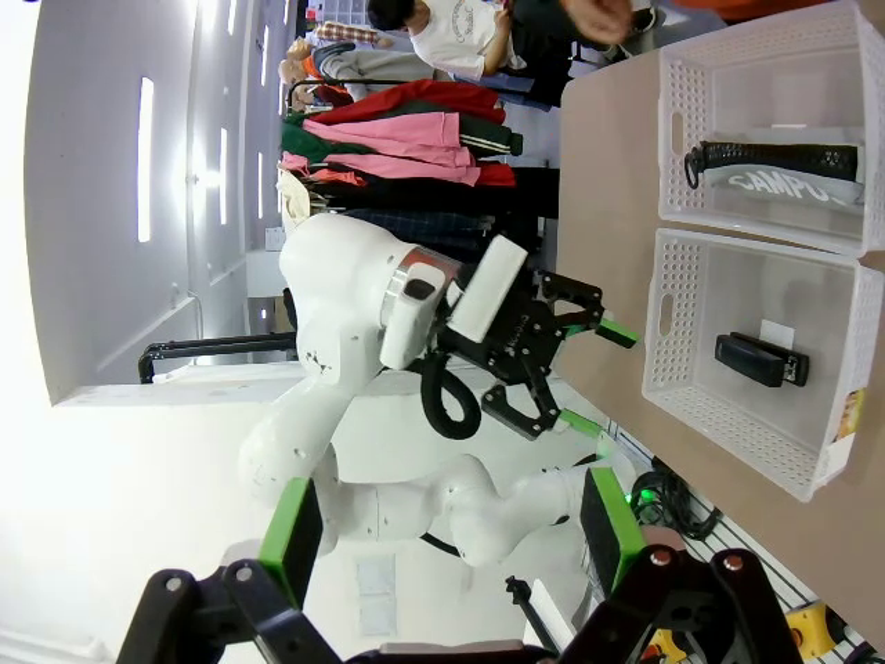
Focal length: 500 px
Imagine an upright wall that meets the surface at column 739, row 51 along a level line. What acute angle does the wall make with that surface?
11 degrees
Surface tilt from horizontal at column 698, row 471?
0 degrees
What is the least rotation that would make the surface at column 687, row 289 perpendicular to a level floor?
7 degrees
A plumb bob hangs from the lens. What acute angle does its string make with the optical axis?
78 degrees
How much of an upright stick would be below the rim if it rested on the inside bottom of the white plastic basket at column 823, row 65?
7.0 cm
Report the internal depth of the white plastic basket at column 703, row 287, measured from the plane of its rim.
7.2 cm
